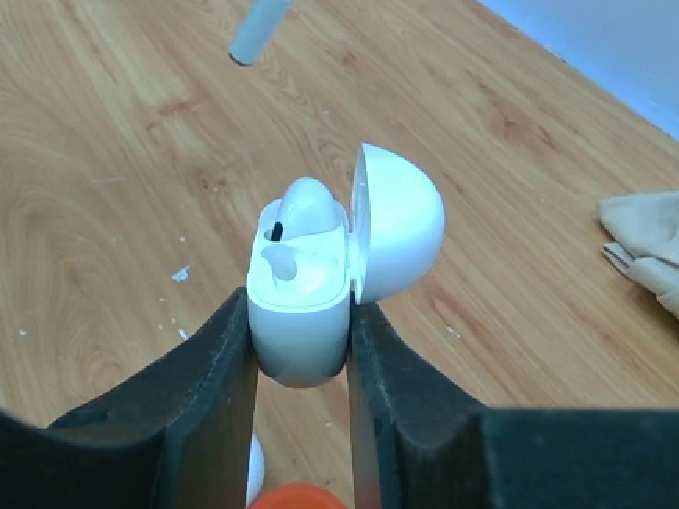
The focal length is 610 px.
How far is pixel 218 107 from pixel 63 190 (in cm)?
14.3

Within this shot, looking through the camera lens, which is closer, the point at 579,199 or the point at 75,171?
the point at 75,171

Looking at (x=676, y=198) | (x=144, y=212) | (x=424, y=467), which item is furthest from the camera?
(x=676, y=198)

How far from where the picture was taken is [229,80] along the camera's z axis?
496mm

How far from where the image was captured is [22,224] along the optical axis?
0.349 meters

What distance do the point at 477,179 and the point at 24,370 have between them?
331 mm

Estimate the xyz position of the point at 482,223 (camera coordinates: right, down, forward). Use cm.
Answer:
(10.1, -2.2, 43.1)

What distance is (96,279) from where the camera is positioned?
33.3 cm

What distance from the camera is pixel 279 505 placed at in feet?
0.816

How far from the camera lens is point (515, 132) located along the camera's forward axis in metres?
0.526

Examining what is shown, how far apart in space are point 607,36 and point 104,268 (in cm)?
55.8

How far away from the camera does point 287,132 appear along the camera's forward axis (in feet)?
1.517

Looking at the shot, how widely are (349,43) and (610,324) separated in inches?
14.07

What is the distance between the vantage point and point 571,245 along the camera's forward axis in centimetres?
43.3

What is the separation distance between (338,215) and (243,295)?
28 mm

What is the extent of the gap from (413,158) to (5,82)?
0.312 metres

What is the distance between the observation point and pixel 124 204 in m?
0.376

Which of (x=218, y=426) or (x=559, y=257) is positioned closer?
(x=218, y=426)

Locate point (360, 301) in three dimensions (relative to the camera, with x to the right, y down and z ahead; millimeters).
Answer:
(4, 9, 117)

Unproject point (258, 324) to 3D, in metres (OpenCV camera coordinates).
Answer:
(-0.015, 0.013, 0.116)

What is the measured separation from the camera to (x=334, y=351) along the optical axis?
0.391 feet

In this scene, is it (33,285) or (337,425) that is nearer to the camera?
(337,425)

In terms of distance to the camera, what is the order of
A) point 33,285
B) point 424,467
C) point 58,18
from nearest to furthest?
point 424,467
point 33,285
point 58,18
